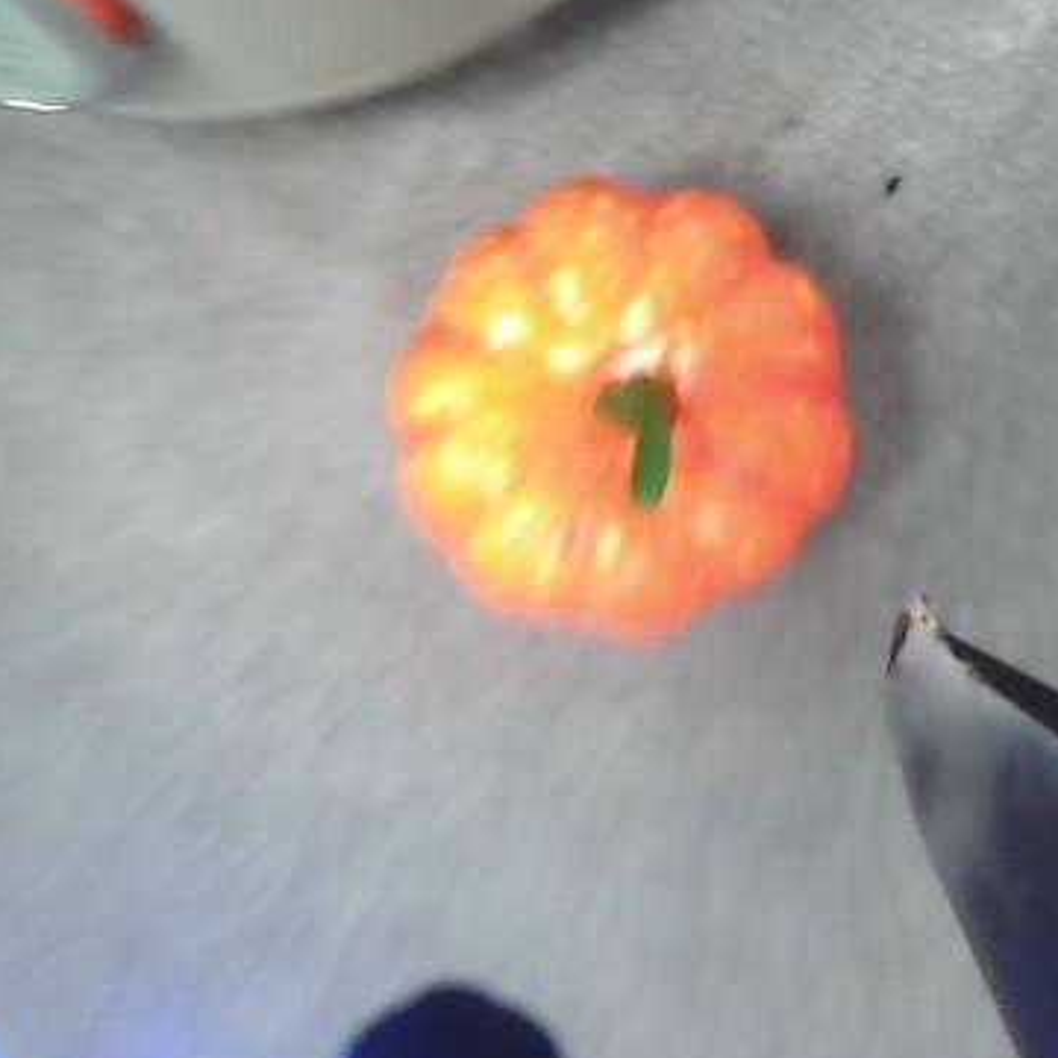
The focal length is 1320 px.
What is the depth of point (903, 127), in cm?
26.9
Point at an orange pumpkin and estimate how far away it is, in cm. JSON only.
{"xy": [621, 418], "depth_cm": 22.1}
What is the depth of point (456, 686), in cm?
26.8
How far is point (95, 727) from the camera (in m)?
0.283
